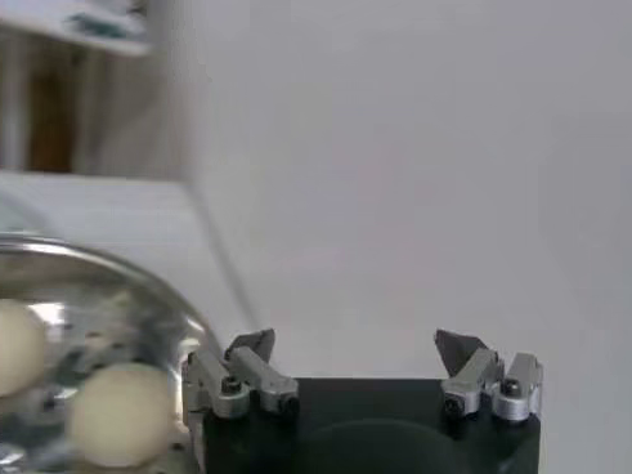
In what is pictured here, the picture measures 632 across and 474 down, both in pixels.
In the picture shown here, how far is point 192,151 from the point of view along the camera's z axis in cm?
87.1

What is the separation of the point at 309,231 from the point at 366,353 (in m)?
0.17

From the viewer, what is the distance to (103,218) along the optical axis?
70.5cm

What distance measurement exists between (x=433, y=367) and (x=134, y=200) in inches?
23.79

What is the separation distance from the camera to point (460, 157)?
1.180 feet

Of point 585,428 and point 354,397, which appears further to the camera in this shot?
point 585,428

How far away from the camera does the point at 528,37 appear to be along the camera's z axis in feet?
1.00

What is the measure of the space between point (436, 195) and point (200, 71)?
2.067ft

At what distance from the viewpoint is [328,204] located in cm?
51.5

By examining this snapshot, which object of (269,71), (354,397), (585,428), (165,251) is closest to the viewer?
(354,397)

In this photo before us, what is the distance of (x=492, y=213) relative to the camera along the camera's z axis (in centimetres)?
33.6

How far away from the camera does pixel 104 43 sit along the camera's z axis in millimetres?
712

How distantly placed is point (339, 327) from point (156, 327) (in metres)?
0.21

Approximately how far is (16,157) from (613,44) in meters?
1.42

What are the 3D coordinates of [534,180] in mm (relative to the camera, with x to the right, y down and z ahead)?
(164, -42, 307)

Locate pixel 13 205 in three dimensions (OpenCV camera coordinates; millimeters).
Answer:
(-453, -47, 651)

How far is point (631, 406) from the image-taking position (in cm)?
26.0

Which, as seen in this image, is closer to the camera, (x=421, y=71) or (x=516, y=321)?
(x=516, y=321)

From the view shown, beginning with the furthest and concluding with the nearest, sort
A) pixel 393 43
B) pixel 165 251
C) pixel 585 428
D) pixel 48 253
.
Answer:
pixel 165 251 → pixel 393 43 → pixel 48 253 → pixel 585 428

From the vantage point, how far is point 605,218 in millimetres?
268

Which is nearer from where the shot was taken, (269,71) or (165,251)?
(269,71)

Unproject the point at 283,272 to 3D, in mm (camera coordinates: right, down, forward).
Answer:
(-45, 50, 603)

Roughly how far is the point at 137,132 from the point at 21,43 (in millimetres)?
327
